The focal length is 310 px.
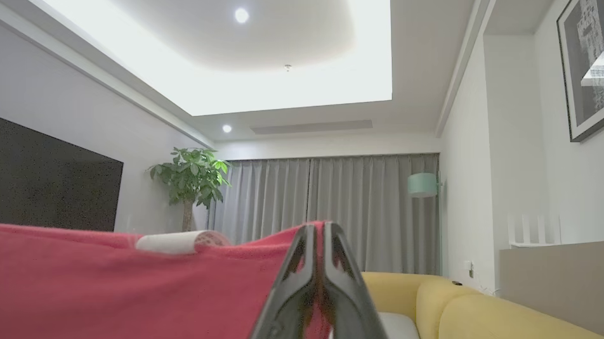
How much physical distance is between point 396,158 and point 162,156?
2669 mm

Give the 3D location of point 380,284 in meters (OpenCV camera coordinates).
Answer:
(0.684, 1.000, 2.606)

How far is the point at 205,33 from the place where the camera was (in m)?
2.650

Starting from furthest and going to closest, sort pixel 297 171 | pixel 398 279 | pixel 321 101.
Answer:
pixel 297 171
pixel 321 101
pixel 398 279

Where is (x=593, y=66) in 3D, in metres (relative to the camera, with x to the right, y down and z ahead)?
(1.103, -0.396, 1.153)

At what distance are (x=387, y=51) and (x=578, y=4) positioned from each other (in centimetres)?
144.2

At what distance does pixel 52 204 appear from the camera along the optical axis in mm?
2255

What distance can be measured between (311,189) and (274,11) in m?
2.111

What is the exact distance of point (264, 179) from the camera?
416.5cm

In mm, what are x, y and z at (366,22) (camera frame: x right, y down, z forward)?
(465, -1048, 2362)

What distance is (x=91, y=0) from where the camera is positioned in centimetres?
237.6

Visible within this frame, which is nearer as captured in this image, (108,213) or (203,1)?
(203,1)

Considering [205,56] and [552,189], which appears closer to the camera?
[552,189]

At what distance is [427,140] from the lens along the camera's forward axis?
12.084 feet

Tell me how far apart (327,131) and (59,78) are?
2621 mm

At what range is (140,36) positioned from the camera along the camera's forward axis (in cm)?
272.1

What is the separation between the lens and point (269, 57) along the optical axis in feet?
9.447

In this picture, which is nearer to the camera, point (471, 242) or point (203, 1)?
point (471, 242)

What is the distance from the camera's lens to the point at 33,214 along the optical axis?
211.8cm

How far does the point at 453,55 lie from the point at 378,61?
23.63 inches

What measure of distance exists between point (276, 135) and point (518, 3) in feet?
9.741

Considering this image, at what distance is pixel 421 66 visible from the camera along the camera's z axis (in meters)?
2.590

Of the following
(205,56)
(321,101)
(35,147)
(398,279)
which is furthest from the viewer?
(321,101)
